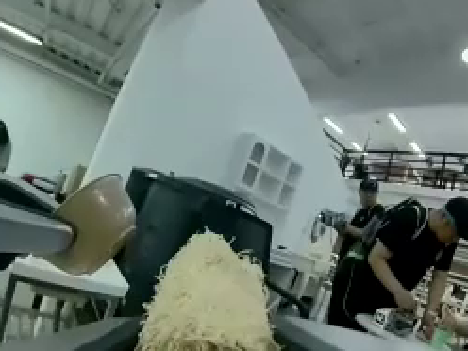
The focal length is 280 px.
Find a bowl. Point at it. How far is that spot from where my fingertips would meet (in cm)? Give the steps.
Where the fingertips would meet: at (190, 314), depth ≈ 10.7 cm
Bowl: at (95, 219), depth ≈ 23.1 cm
Ahead = object depth − fingertip depth = 23.1 − 10.7 = 12.4 cm
Right of the fingertips ≈ -8.8 cm
Down from the fingertips ≈ -1.9 cm
Total distance = √(ahead² + right² + down²) = √(12.4² + (-8.8)² + (-1.9)²) = 15.3 cm
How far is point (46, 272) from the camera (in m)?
0.988
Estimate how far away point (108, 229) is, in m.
0.239
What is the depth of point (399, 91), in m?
5.905
